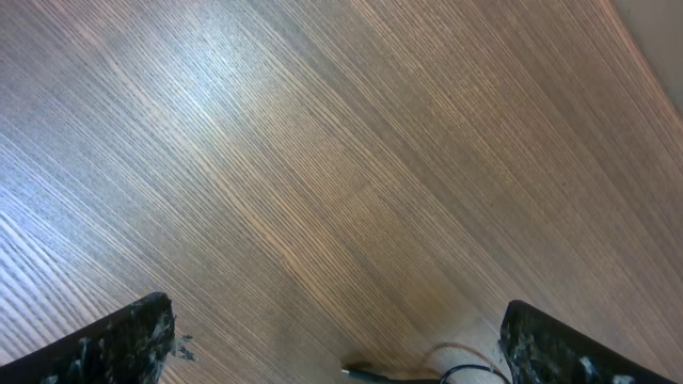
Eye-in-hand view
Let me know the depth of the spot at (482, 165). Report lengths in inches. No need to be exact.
Around 12 inches.

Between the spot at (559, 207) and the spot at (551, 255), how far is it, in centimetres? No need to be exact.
They're about 5 centimetres apart.

